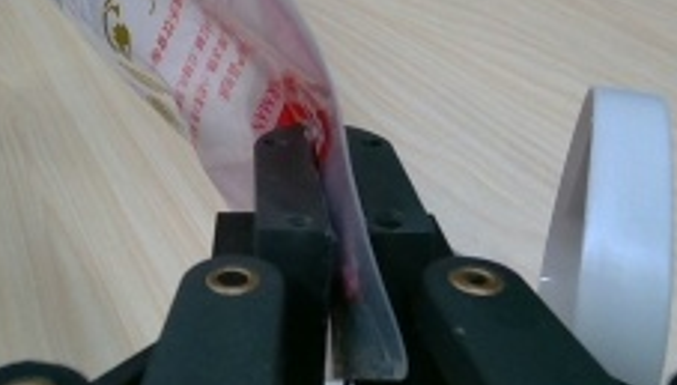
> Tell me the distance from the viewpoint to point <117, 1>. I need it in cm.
14.8 centimeters
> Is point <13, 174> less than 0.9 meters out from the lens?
yes
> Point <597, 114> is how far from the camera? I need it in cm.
11.9 centimeters
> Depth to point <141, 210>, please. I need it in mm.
362 millimeters
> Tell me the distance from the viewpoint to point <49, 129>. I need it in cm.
42.0 centimeters
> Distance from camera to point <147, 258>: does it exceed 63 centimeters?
no
